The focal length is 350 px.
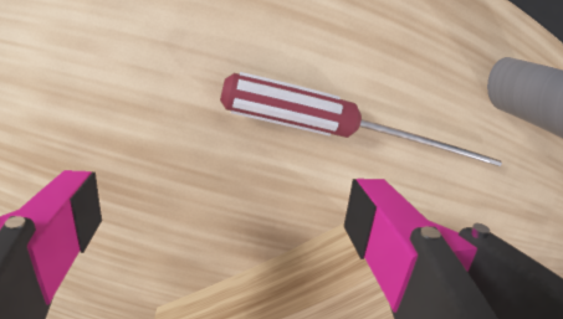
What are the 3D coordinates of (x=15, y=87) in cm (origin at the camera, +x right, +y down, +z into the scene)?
(-11.5, -3.2, 12.1)

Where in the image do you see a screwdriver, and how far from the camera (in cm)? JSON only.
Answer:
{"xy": [312, 111], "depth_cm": 12.7}

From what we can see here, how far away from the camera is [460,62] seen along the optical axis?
0.465ft

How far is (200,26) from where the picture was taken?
124mm

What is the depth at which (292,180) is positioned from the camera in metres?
0.153

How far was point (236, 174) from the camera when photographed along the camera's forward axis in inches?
5.85

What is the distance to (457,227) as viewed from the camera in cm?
17.6

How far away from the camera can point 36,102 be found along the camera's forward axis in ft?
0.410

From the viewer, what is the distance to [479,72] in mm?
145

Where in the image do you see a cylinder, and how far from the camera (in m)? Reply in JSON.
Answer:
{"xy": [546, 97], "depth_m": 0.109}

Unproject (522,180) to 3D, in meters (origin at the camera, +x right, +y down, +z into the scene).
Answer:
(0.140, 0.013, 0.171)

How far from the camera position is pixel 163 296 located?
6.68 inches
